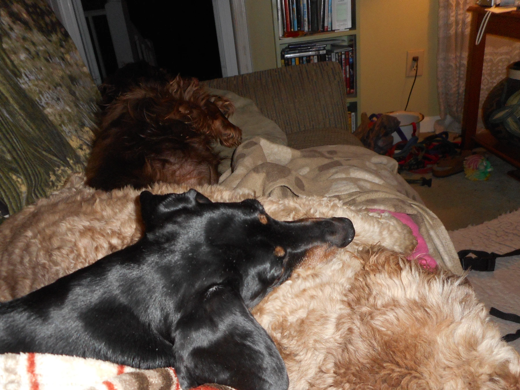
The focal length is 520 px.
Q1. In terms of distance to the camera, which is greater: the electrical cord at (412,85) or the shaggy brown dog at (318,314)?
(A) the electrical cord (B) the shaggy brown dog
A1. (A) the electrical cord

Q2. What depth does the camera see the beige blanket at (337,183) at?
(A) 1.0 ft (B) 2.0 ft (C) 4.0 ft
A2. (C) 4.0 ft

